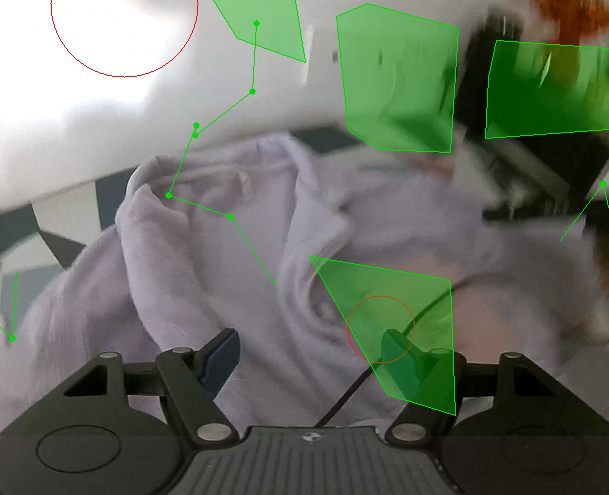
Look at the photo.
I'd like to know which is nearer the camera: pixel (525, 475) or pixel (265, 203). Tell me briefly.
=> Pixel (525, 475), I think.
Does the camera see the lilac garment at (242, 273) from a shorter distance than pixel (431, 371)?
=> no
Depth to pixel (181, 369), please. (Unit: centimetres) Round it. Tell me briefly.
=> Estimated at 8 cm.
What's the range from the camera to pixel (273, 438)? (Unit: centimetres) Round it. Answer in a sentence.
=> Pixel (273, 438) sits about 6 cm away.
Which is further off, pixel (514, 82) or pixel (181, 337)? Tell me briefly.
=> Looks like pixel (514, 82).
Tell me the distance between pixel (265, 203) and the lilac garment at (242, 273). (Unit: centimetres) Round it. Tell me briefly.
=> Somewhere around 9 cm.
